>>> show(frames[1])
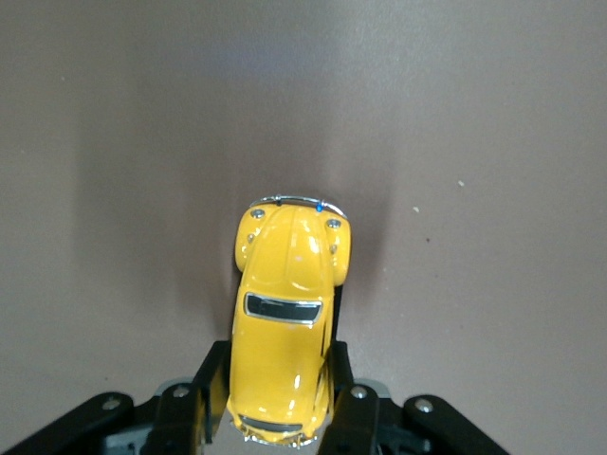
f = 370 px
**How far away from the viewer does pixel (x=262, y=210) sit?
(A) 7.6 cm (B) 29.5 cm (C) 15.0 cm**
C

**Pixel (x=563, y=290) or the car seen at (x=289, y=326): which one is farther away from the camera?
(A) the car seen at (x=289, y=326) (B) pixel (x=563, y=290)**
B

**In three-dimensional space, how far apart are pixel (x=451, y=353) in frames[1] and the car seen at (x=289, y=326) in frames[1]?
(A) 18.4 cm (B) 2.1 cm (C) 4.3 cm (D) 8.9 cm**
D

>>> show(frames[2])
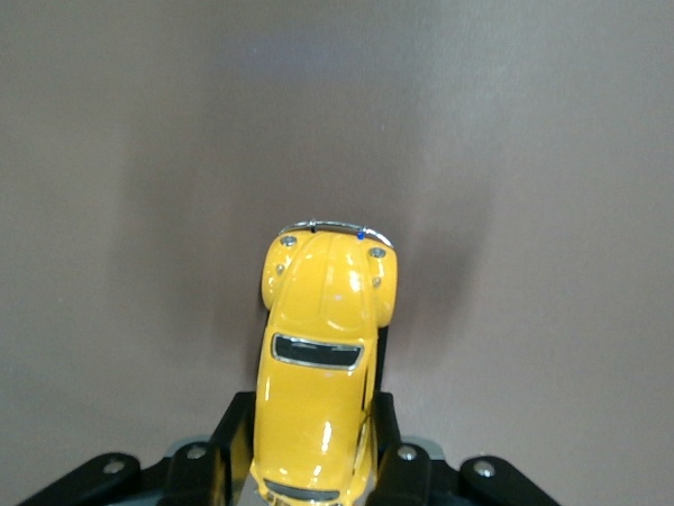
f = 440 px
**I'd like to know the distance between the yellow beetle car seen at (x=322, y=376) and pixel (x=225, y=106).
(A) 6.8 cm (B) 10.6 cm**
B

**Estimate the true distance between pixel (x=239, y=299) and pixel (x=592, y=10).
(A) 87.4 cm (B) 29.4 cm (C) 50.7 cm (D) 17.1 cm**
D

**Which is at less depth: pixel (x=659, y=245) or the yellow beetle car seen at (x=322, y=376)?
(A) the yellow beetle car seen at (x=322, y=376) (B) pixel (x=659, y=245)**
A

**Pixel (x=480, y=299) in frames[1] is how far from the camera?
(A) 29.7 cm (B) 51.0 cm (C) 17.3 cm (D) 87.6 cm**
C

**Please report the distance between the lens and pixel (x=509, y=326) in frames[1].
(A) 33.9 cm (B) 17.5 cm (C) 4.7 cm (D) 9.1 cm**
B

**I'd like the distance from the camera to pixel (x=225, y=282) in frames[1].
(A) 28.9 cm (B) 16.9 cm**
B

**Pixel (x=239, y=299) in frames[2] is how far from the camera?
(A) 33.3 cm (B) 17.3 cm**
B

